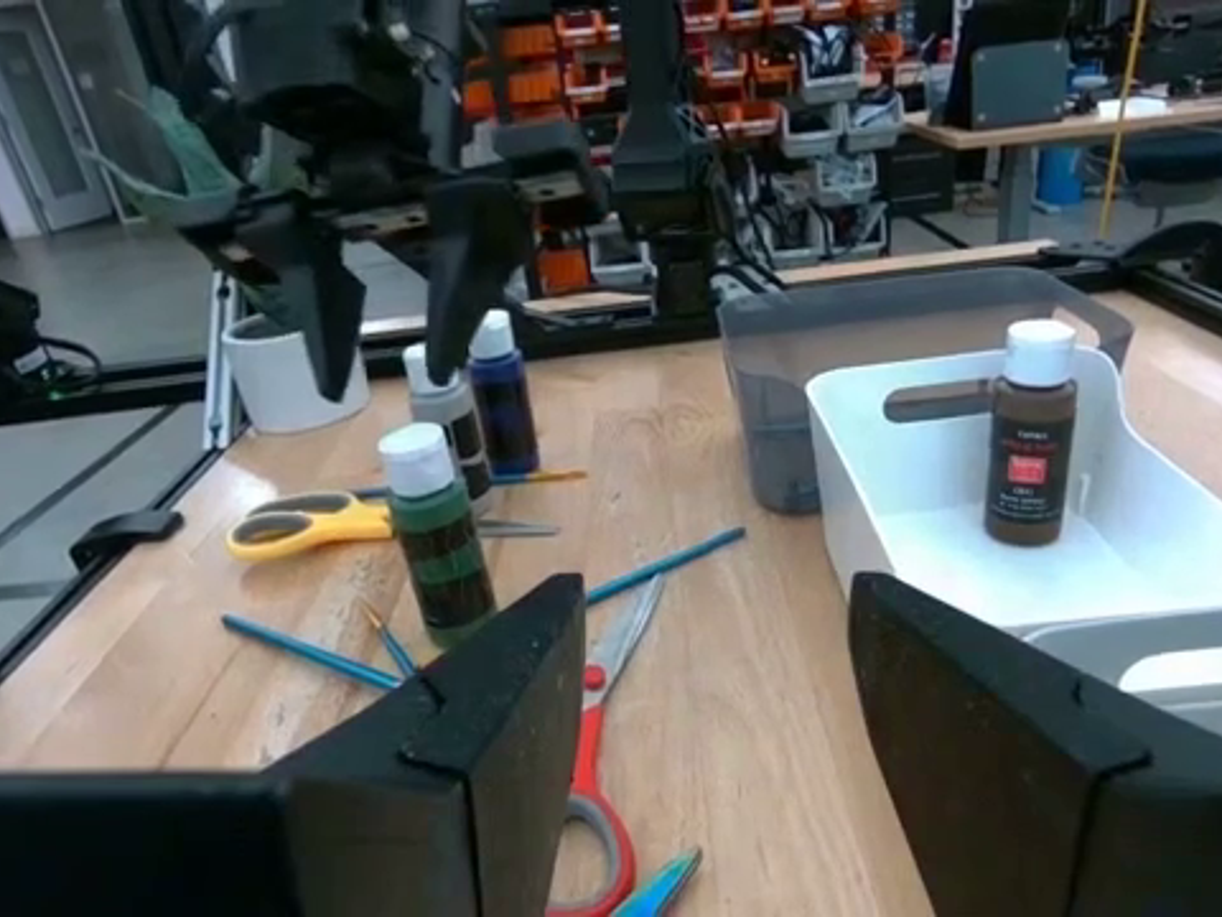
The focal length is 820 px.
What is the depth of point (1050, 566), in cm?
36.3
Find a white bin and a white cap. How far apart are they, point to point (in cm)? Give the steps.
White bin: pixel (1159, 551), depth: about 33.5 cm
White cap: pixel (418, 467), depth: about 33.1 cm
Gap in the image plane: about 30.5 cm
Depth gap = 33.5 - 33.1 = 0.4 cm
Total distance = sqrt(gap in the image plane^2 + depth gap^2) = sqrt(30.5^2 + 0.4^2) = 30.5 cm
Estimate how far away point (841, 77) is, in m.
2.08
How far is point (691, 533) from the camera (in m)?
0.43
